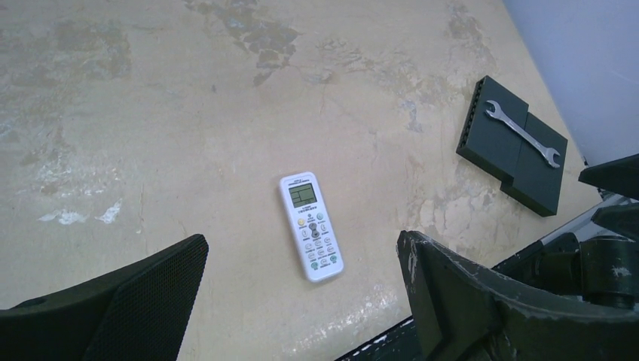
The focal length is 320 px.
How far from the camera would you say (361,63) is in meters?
0.508

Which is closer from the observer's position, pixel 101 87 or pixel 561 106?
pixel 101 87

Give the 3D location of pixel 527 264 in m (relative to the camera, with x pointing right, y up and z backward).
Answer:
(0.319, -0.128, -0.505)

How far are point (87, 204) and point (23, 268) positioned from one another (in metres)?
0.077

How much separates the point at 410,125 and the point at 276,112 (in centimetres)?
21.1

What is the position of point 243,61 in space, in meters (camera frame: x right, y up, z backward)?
(-0.111, 0.167, -0.442)

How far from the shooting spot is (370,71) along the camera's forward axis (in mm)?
510

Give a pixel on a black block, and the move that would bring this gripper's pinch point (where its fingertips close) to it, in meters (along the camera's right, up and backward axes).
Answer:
(511,147), offset (0.319, 0.084, -0.387)

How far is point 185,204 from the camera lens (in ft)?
1.220

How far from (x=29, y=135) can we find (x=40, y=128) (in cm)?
1.2

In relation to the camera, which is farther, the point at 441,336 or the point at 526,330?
the point at 441,336

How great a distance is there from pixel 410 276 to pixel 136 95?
389 mm

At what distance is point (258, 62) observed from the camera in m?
0.449

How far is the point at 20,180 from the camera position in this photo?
326mm

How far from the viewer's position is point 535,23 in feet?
2.202

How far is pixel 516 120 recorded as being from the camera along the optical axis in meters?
0.554

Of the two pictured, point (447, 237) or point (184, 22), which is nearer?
point (184, 22)

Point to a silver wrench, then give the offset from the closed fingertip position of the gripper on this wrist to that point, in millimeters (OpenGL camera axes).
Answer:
(524, 132), offset (350, 111, -399)

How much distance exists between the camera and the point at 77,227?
0.332 meters
